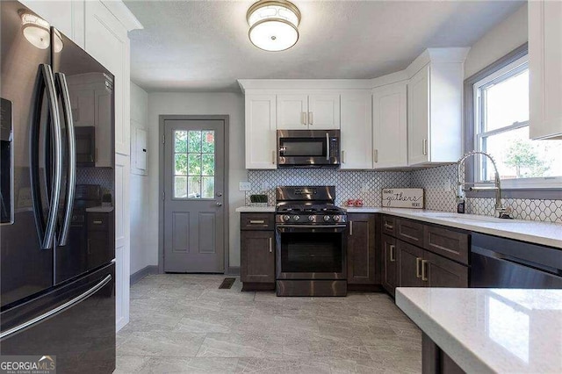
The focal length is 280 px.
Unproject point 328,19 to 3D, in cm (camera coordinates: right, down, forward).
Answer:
(36, -126, 213)

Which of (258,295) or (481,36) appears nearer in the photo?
(481,36)

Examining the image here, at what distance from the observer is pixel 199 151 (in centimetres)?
379

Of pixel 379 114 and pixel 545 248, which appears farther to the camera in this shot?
pixel 379 114

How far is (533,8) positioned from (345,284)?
2527 millimetres

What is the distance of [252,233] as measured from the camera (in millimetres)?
3072

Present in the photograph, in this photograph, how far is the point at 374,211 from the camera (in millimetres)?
3070

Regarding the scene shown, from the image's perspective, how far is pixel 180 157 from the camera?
12.5 ft

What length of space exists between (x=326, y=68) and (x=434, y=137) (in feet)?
4.21

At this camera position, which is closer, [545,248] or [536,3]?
[545,248]

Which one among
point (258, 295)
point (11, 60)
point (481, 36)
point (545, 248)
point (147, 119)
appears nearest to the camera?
point (11, 60)

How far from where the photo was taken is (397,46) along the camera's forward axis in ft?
8.39

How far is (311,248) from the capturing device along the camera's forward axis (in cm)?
299

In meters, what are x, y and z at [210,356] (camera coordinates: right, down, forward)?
(-0.47, 1.12, 1.89)

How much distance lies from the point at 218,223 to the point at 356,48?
2.59 metres

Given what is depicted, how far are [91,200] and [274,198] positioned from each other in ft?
8.24

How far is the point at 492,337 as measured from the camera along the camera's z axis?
39 cm

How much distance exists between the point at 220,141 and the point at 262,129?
0.73m

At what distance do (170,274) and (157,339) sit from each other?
1.72 metres

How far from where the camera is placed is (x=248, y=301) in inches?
111

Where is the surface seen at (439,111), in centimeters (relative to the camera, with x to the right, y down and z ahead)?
(148, -70, 266)

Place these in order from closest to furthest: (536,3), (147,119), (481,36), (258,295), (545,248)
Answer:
(545,248) → (536,3) → (481,36) → (258,295) → (147,119)

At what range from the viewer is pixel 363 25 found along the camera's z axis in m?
2.23
